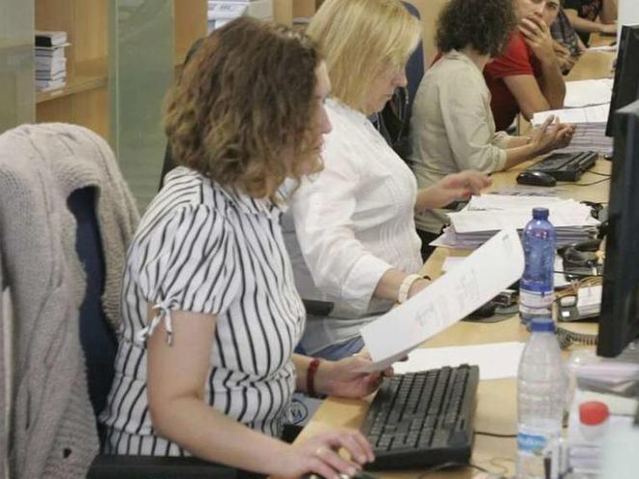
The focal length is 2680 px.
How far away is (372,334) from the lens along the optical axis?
4.02 m

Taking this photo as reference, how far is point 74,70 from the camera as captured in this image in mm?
8876

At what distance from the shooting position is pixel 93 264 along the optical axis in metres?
3.99

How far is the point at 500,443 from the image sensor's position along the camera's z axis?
3822mm

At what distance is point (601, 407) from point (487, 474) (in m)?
0.49

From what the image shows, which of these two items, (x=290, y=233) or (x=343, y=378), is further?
(x=290, y=233)

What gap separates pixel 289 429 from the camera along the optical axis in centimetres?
458

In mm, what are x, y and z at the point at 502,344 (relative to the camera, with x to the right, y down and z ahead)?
(331, 190, 4833)

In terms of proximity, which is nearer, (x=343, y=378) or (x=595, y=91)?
(x=343, y=378)

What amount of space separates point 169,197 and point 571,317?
140cm

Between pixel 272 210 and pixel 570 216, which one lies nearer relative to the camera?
pixel 272 210

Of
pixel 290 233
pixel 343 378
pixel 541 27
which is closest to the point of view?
pixel 343 378

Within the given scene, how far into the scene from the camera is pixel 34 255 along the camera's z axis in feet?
11.8

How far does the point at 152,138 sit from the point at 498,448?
6027 mm

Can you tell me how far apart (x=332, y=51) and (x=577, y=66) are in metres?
9.05

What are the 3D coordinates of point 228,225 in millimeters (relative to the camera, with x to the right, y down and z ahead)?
(-132, -20, 3882)

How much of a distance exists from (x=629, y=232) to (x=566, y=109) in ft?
21.5

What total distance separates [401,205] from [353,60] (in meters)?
0.35

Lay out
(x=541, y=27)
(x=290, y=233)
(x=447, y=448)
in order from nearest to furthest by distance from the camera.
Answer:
(x=447, y=448) → (x=290, y=233) → (x=541, y=27)

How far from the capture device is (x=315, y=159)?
4.10 metres

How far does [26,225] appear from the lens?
358 cm

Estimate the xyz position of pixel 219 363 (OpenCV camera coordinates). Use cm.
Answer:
(-15, 18, 395)

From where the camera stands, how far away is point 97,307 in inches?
157
